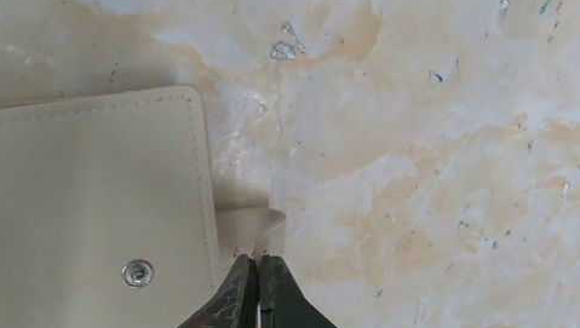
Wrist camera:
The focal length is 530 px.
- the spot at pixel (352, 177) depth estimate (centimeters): 19
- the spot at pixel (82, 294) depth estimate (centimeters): 15
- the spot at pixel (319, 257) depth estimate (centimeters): 19
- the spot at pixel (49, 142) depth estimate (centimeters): 14
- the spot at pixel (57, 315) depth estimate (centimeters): 15
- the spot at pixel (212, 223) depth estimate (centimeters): 15
